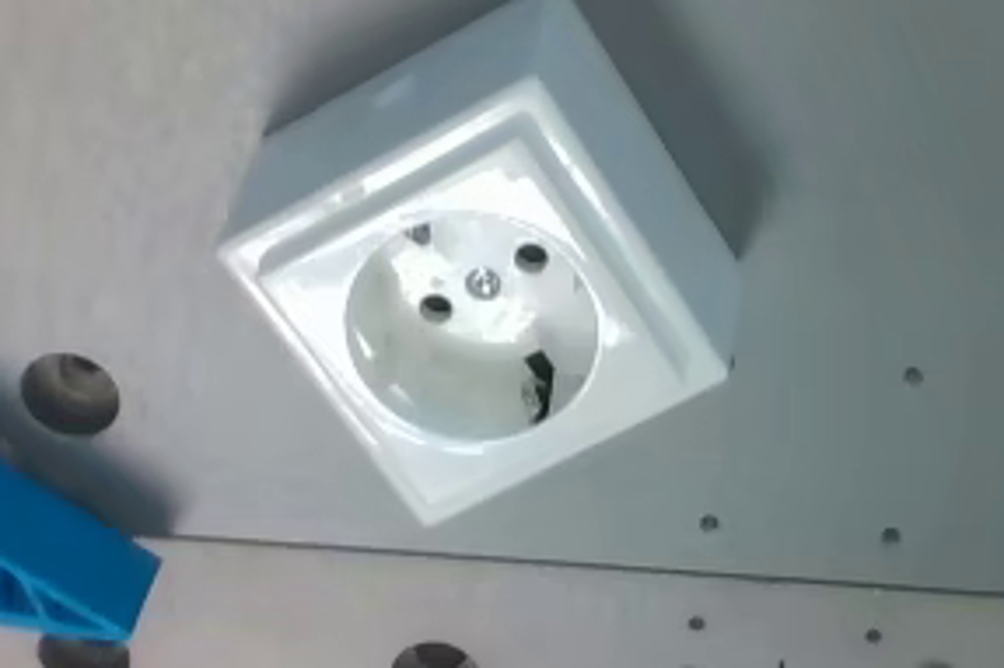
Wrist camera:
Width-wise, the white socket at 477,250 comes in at 0.070 metres.
